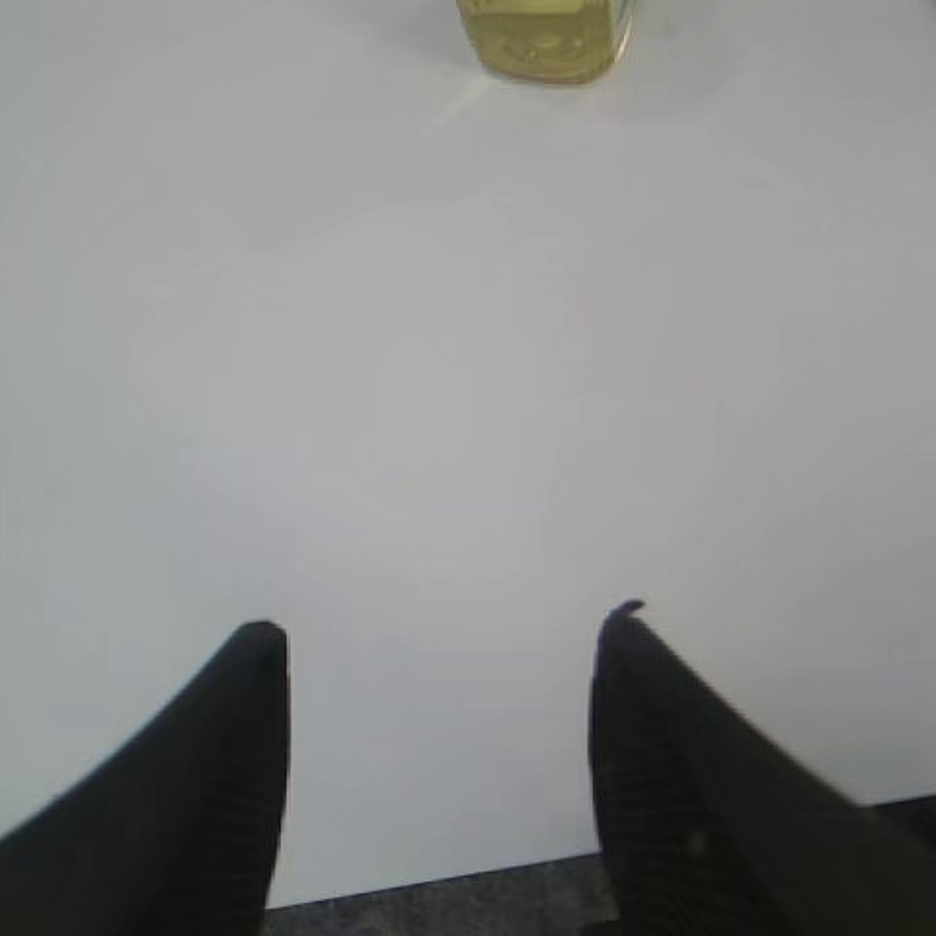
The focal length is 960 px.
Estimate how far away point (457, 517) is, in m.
0.37
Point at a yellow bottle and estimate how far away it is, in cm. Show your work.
Location: (543, 39)
Edges: (472, 41), (624, 41)
Span in the image = 624 − 472 = 152 px
Actual span ≈ 5.8 cm
Distance from the camera = focal length × actual span / span in the image = 960 × 5.8 / 152 = 36.6 cm
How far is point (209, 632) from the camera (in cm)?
38.2
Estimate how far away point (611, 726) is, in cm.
10.6
